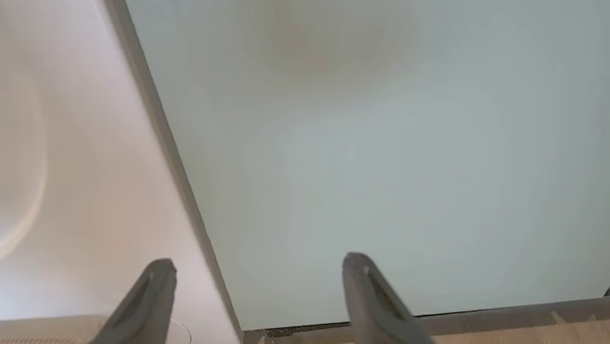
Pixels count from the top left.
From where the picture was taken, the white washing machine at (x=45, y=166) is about 0.312 m away.
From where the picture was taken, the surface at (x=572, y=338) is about 0.529 m away.
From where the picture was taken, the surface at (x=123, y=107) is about 0.287 m away.
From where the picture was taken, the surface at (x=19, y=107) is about 0.294 m away.
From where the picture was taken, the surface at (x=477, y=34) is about 0.281 m away.
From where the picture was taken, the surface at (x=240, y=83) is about 0.285 m away.
